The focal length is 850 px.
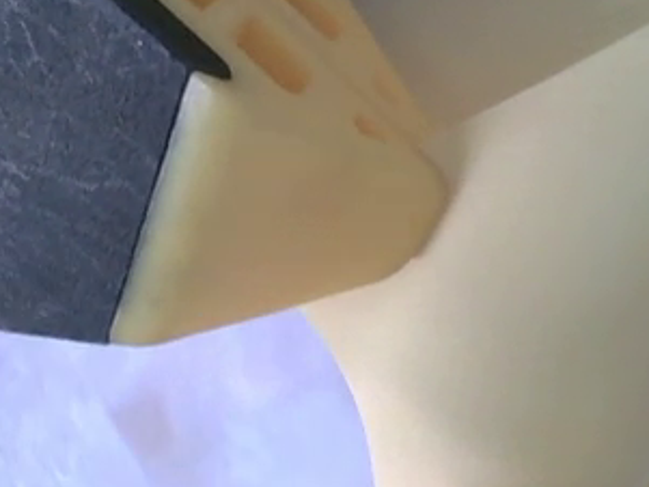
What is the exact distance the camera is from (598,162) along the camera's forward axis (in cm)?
11.8

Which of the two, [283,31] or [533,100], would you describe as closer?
[283,31]

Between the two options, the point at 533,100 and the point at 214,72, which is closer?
the point at 214,72

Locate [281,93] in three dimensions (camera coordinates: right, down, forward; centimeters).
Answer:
(-0.4, -1.5, 8.4)

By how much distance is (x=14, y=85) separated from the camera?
0.073 m

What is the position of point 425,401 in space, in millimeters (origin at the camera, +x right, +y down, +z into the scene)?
(16, 26, 141)

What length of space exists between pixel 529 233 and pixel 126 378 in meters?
0.117

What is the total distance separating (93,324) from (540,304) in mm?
68

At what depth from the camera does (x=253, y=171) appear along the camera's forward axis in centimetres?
8.0

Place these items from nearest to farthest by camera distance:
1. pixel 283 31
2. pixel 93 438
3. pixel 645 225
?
pixel 283 31, pixel 645 225, pixel 93 438

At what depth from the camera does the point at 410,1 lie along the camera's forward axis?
13.9 cm

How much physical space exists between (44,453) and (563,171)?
17.9cm

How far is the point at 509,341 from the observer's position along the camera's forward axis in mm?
129

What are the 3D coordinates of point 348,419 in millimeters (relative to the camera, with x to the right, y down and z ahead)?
(4, 32, 154)

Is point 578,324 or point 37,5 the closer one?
point 37,5

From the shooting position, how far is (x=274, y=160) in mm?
82

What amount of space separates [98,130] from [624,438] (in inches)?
3.25

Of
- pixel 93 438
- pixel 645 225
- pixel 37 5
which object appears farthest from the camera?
pixel 93 438

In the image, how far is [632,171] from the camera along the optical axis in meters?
0.115

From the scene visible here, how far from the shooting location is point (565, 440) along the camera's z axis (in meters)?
0.123

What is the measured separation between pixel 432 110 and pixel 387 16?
19 millimetres

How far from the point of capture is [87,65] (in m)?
0.070

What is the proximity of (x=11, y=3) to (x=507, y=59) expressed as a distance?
79 millimetres
